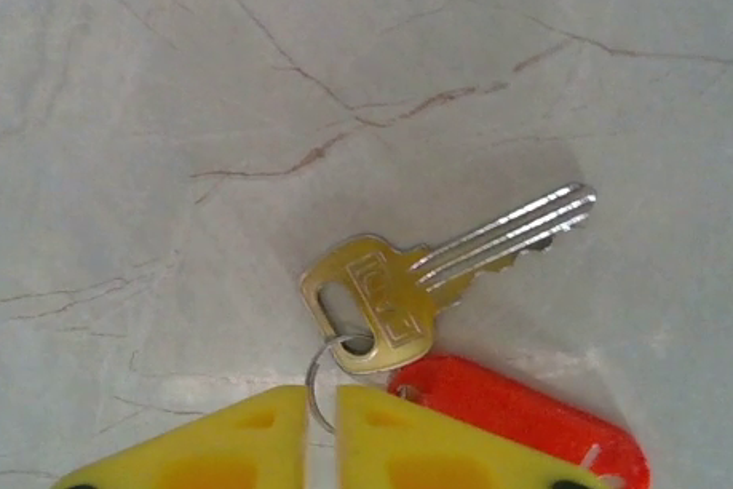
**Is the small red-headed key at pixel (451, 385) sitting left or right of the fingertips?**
right

